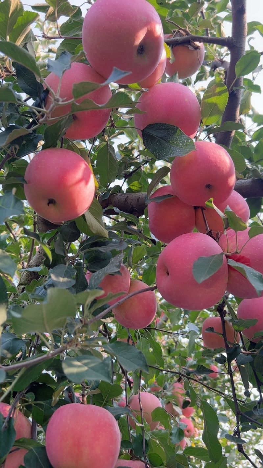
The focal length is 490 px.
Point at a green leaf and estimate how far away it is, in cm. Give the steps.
Pixel: (210, 431)
Opposite edges: (205, 401), (215, 462)
Apparent span = sqrt((215 - 205)^2 + (462 - 401)^2) = 62 px
Actual span ≈ 8.5 cm
Depth = focal length * actual span / apparent span = 490 * 8.5 / 62 = 67.2 cm
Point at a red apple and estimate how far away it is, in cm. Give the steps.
Pixel: (83, 118)
Opposite edges: (71, 63), (91, 137)
Apparent span = sqrt((91 - 71)^2 + (137 - 63)^2) = 77 px
Actual span ≈ 8.2 cm
Depth = focal length * actual span / apparent span = 490 * 8.2 / 77 = 52.2 cm
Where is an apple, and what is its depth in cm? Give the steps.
Pixel: (182, 273)
Opposite edges: (183, 234), (196, 309)
Apparent span = sqrt((196 - 183)^2 + (309 - 234)^2) = 76 px
Actual span ≈ 8.0 cm
Depth = focal length * actual span / apparent span = 490 * 8.0 / 76 = 51.6 cm
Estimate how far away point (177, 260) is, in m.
0.517
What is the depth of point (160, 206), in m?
0.604
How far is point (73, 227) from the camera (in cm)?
60.3
